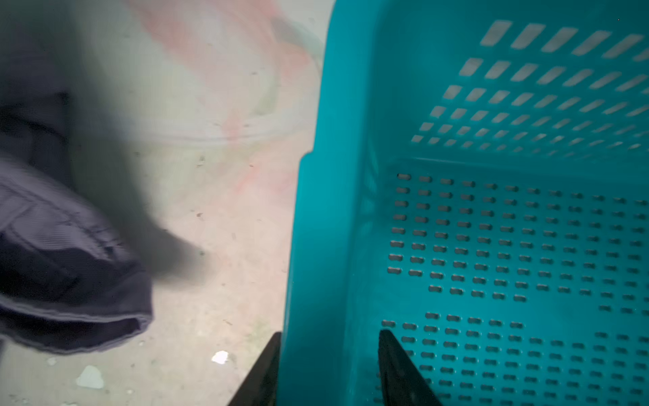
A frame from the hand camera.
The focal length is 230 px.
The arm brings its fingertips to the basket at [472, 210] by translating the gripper 10 centimeters to the right, 2 centimeters up and 7 centimeters forward.
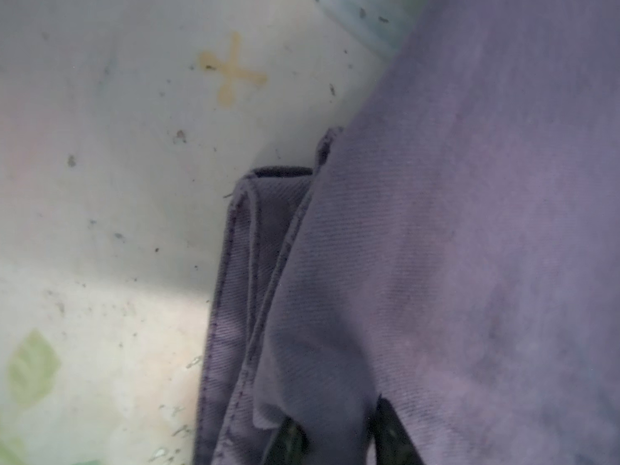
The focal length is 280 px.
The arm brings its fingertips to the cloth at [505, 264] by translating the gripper 7 centimeters to the right, 3 centimeters up and 4 centimeters forward.
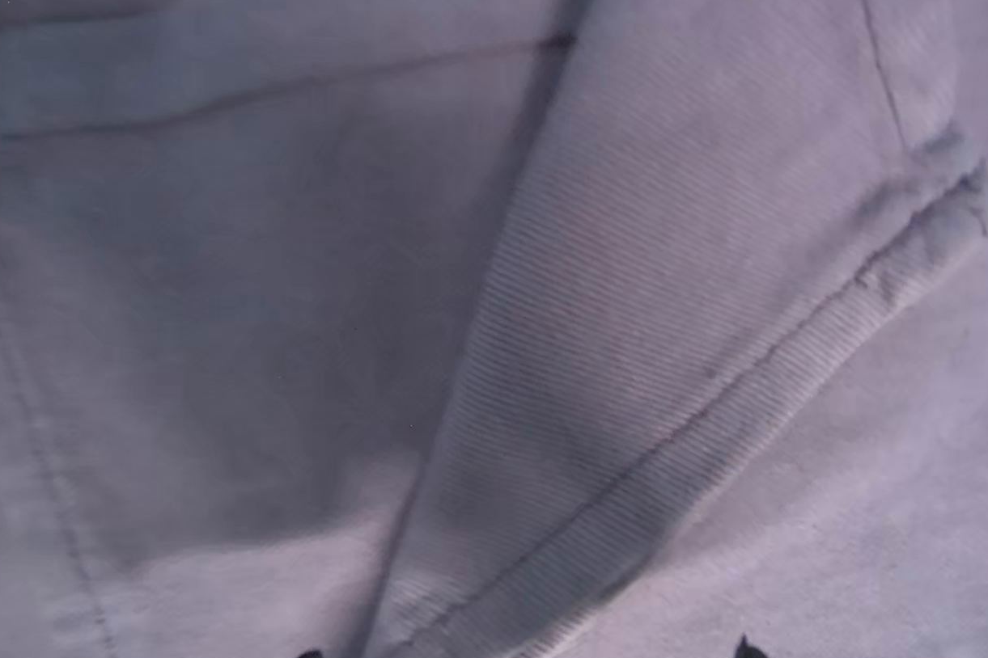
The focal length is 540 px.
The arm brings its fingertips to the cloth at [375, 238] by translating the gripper 3 centimeters to the left, 5 centimeters up and 5 centimeters forward.
